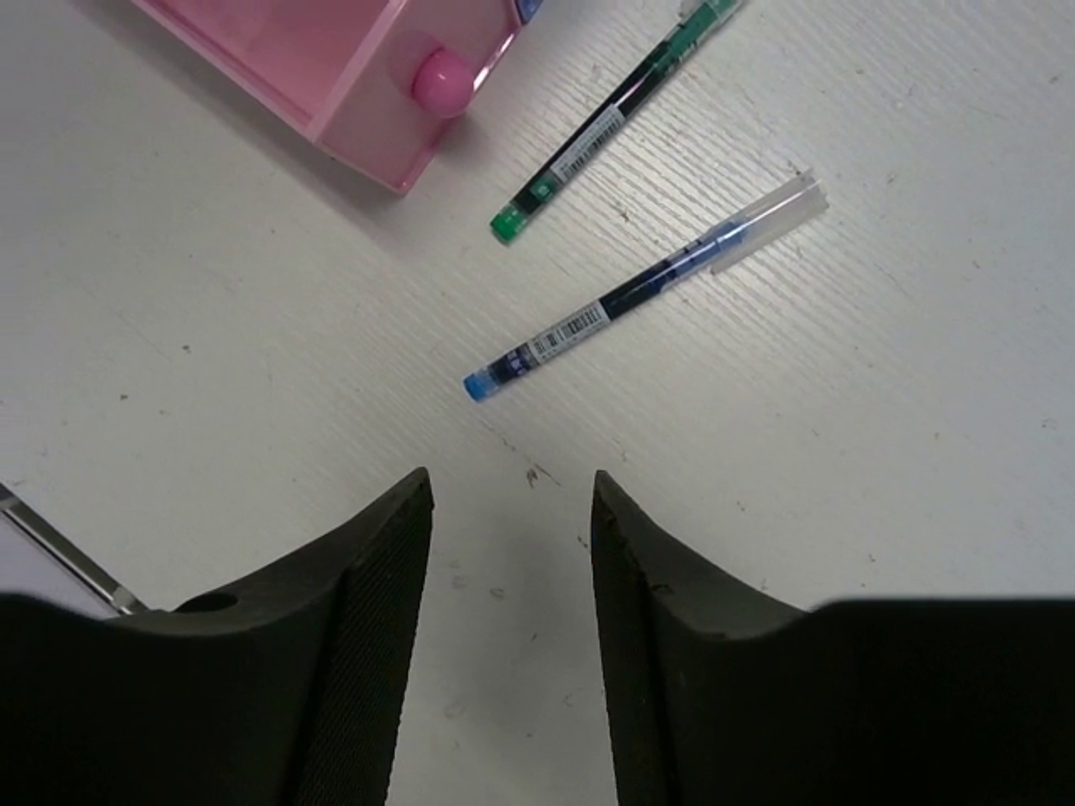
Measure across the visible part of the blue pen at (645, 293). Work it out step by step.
True span ≈ 14.4 cm
Edges: (472, 399), (820, 187)
Apparent span = √((820 - 472)² + (399 - 187)²) = 407 px
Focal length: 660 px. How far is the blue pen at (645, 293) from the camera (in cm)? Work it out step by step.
Distance = focal length · true span / apparent span = 660 · 14.4 / 407 = 23.4 cm
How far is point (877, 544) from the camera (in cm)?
23.8
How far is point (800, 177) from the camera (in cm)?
22.6
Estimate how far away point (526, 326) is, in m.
0.24
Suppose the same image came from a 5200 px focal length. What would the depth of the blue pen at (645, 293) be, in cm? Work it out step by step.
Distance = focal length · true span / apparent span = 5200 · 14.4 / 407 = 184.0 cm
